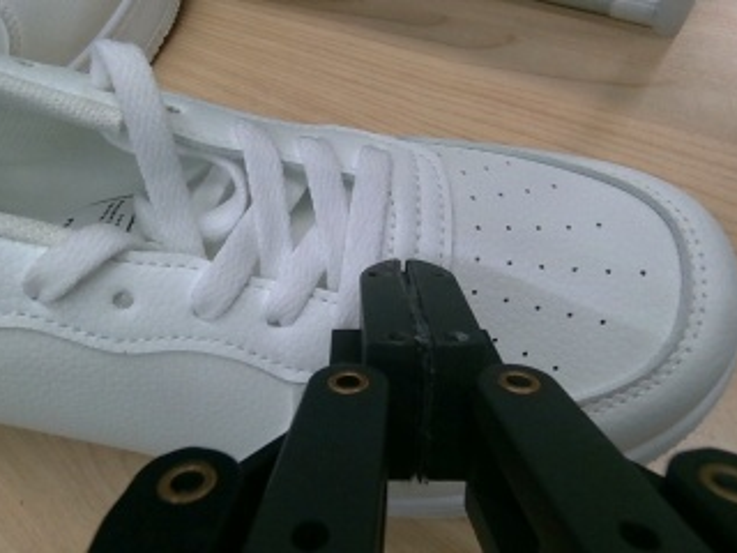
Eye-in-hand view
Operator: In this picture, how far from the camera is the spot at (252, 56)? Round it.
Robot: 10 in.
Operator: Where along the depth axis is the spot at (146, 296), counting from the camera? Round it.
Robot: 4 in.
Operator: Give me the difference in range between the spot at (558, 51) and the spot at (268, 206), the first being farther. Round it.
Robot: 4 in.
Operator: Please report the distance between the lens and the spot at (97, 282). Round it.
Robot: 4 in.
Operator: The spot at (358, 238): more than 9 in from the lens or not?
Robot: No.
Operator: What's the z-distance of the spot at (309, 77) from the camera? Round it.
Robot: 9 in.
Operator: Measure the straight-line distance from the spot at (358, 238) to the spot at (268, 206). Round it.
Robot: 1 in.
